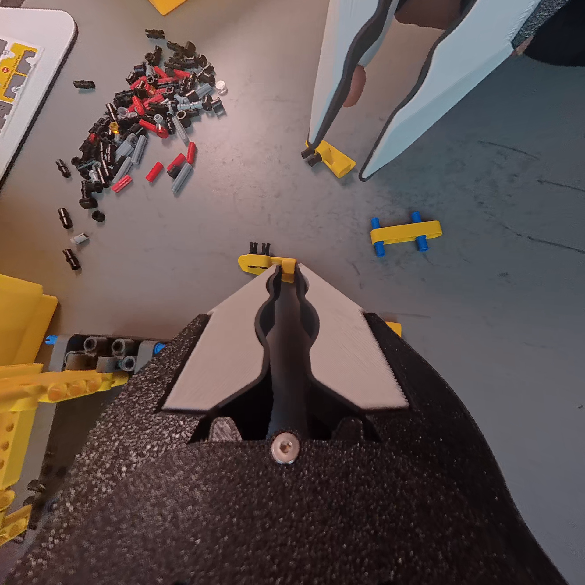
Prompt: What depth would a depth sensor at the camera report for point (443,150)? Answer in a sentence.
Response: Point (443,150) sits 15.8 centimeters from the camera.

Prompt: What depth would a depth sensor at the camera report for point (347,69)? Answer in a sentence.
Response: Seen from the camera, point (347,69) lies at a depth of 10.4 centimeters.

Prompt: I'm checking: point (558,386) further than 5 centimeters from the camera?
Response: Yep

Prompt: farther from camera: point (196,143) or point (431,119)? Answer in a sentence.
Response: For point (196,143) versus point (431,119), the deeper object is point (196,143).

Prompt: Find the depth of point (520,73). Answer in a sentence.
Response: The range from the camera to point (520,73) is 16.1 centimeters.

